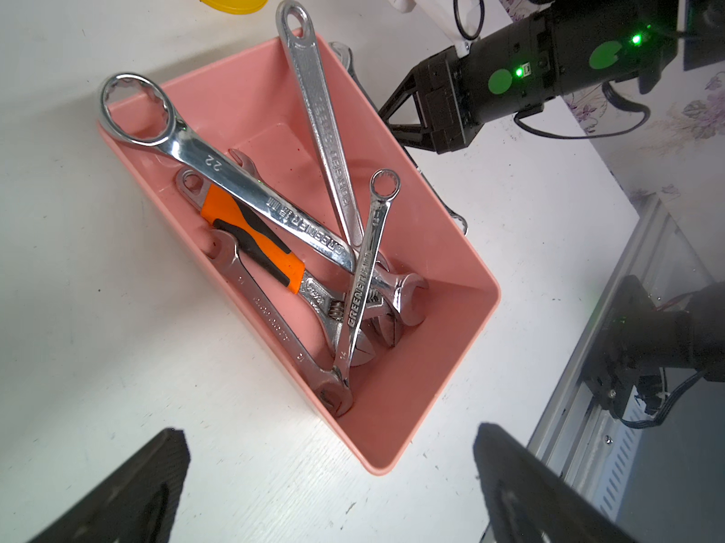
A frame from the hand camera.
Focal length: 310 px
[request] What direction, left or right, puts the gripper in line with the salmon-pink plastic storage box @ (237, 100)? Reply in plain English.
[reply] Relative to the gripper, the salmon-pink plastic storage box @ (237, 100) is on the left.
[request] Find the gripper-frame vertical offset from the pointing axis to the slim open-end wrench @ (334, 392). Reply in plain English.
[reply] The TCP, moving up or down in the end effector's frame to center on the slim open-end wrench @ (334, 392), needs to go 4.0 inches down.
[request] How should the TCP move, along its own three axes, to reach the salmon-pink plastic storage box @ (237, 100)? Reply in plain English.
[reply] In gripper coordinates, the offset from the fingertips to the salmon-pink plastic storage box @ (237, 100) is 2.8 inches to the left, 3.5 inches up and 7.4 inches forward.
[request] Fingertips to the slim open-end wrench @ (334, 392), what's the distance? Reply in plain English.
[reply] The slim open-end wrench @ (334, 392) is located 5.8 inches from the end effector's fingertips.
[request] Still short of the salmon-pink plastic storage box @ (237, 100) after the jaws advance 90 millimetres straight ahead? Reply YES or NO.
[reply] YES
